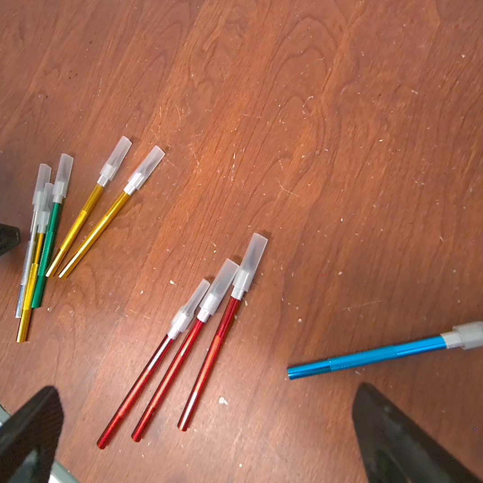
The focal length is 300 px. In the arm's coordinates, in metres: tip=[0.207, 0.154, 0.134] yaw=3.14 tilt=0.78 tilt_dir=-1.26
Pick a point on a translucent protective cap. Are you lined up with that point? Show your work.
Translucent protective cap: at (137, 179)
Going straight down, the gripper lands at: (262, 358)
Offset right in the image ≈ -0.103 m
Offset up in the image ≈ 0.135 m
Image right, in the arm's axes = (cos(yaw), sin(yaw)) = (cos(3.14), sin(3.14)) = (-1.000, 0.002)
Image up, in the arm's axes = (-sin(yaw), cos(yaw)) = (-0.002, -1.000)
Move = offset right · image right + offset up · image up = -0.103 · (-1.000, 0.002) + 0.135 · (-0.002, -1.000) = (0.103, -0.135) m
Goal = tip + move = (0.207, 0.154) + (0.103, -0.135) = (0.310, 0.019) m
Length of the move = √(0.103² + (-0.135)²) = 0.170 m
Lined up (within 0.02 m)? 0.170 ≥ 0.02, so no
